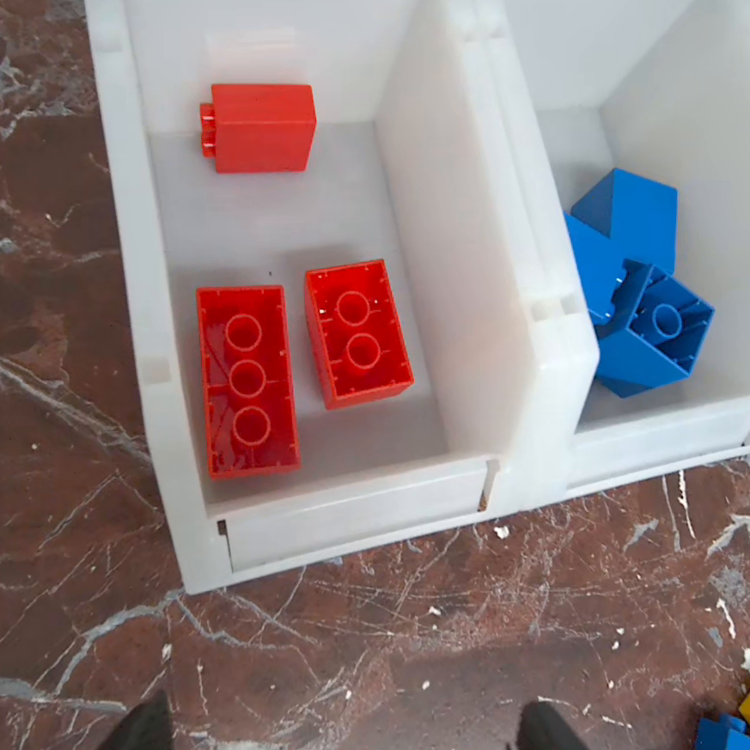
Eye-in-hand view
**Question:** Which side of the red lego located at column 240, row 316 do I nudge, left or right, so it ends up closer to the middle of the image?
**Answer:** Left.

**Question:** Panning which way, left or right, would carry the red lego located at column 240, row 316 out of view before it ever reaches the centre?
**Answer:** Right.

